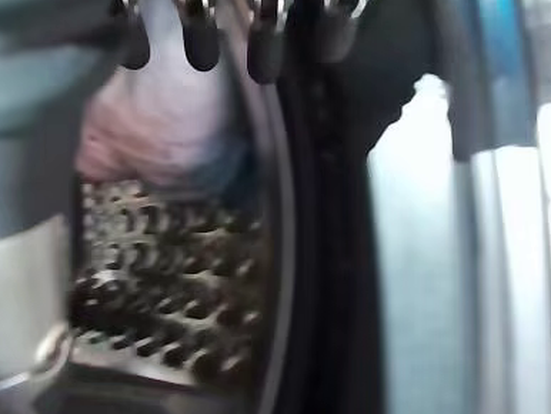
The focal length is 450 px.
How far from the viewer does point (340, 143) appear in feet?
0.71

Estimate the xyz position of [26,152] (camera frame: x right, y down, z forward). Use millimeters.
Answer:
(-49, -11, 82)

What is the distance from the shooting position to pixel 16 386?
3.97 inches

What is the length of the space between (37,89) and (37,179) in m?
0.02

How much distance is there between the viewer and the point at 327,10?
0.420 feet

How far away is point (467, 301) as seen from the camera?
0.658 ft

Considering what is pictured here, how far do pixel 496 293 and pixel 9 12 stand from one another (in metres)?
0.20

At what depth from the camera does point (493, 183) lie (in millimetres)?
201

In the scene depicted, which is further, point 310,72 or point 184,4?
point 310,72

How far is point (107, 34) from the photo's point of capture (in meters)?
0.08

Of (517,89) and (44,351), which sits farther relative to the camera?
(517,89)

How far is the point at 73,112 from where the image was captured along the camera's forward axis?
8.6cm

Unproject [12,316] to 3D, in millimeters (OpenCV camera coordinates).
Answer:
(-57, 24, 93)

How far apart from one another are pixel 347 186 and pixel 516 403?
4.11 inches

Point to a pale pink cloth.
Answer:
(173, 117)

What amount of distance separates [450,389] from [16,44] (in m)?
0.19

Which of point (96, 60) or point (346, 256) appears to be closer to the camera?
point (96, 60)

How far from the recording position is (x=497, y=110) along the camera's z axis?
0.20 meters
